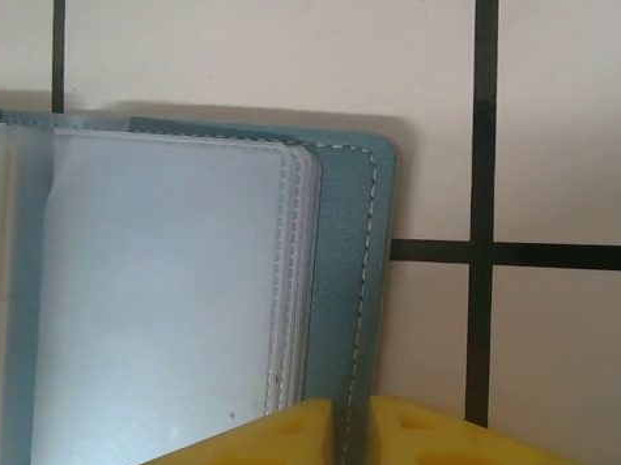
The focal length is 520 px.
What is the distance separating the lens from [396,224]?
0.306 feet

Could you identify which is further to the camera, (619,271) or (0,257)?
(0,257)

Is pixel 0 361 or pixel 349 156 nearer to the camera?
pixel 349 156

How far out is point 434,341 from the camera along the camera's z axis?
3.57 inches

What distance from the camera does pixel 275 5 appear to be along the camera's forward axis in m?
0.10

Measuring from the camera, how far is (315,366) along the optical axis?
3.76 inches

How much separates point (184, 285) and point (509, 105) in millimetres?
68

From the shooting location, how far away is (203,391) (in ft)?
0.33

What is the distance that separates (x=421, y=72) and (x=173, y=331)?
0.07 metres

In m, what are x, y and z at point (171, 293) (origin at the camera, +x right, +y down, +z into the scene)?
(-0.027, 0.012, 0.103)

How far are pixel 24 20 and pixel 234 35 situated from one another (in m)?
0.06

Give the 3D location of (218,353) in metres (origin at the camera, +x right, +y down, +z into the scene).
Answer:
(-0.017, 0.023, 0.099)

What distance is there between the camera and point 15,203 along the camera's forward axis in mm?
113

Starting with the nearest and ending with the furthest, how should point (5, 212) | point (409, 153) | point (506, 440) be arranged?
point (506, 440)
point (409, 153)
point (5, 212)

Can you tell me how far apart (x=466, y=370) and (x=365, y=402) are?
0.062ft

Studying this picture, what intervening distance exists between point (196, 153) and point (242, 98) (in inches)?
0.61

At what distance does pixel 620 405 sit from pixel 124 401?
0.09 m

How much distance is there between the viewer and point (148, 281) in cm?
10.4

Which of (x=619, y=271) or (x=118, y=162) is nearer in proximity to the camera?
(x=619, y=271)

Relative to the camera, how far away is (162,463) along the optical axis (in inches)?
2.72

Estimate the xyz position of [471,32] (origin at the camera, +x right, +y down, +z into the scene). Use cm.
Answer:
(2.8, -3.5, 8.7)

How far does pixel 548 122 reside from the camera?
82mm

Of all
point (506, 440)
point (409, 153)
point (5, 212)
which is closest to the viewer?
point (506, 440)
